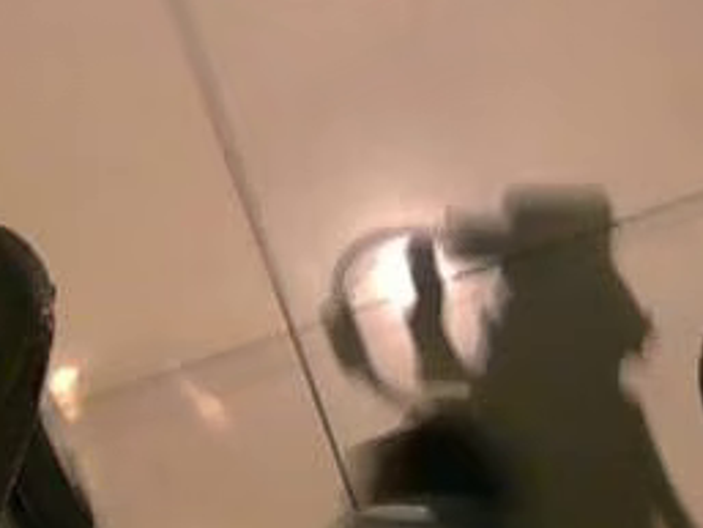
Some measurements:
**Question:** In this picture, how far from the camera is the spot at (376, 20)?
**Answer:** about 24.8 in

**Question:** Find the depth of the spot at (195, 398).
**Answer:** about 25.8 in

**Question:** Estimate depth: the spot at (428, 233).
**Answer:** about 25.0 in

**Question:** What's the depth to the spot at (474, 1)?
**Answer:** about 24.4 in

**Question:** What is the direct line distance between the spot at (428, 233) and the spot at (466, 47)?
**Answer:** about 4.2 in

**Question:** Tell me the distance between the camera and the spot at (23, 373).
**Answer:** about 3.7 in

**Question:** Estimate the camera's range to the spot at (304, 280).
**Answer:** about 25.3 in

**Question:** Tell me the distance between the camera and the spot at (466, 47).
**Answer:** about 24.5 in

